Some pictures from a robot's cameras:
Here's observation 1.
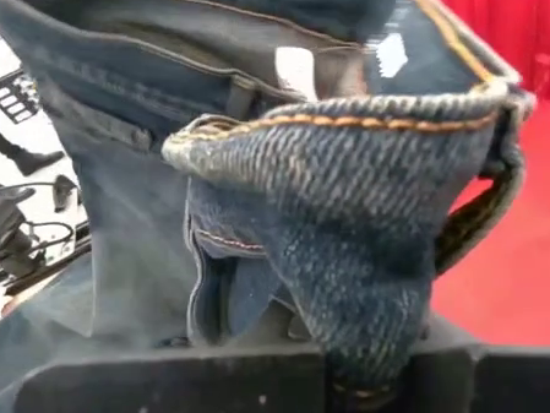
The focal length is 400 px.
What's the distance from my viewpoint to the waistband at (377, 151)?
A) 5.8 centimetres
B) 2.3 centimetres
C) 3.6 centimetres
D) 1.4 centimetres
A)
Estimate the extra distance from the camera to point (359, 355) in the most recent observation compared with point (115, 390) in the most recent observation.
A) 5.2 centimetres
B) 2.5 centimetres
B)
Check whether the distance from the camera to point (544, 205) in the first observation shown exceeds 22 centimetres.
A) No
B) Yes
B)
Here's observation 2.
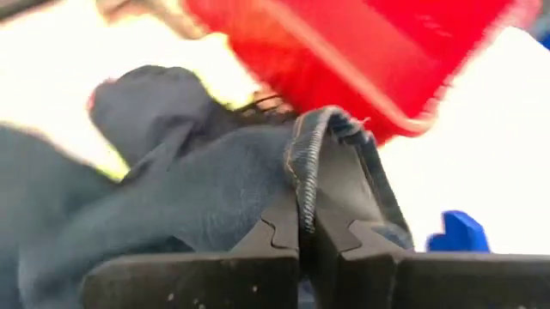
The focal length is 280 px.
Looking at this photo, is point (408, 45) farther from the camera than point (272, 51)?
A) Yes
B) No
A)
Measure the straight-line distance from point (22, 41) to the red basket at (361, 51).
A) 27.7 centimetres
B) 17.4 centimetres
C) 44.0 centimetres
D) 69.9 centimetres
D)
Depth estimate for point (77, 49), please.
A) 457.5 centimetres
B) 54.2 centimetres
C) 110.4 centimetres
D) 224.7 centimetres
B)
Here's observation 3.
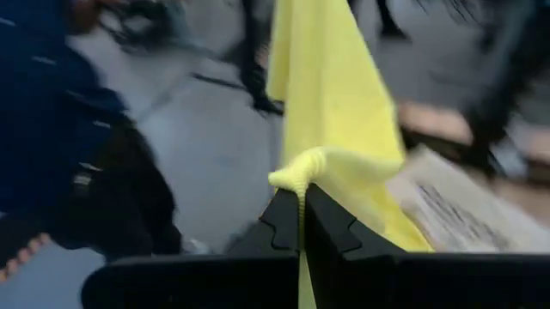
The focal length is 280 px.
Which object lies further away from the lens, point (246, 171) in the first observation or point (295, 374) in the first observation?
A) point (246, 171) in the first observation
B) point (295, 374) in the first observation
A)
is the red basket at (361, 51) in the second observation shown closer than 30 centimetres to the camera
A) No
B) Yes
A)
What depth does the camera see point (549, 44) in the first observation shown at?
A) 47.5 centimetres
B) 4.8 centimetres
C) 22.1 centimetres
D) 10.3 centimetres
A)
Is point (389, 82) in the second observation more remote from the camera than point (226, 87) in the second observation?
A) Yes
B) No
A)
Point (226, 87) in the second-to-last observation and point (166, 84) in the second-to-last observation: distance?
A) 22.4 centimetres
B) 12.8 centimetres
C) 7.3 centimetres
B)
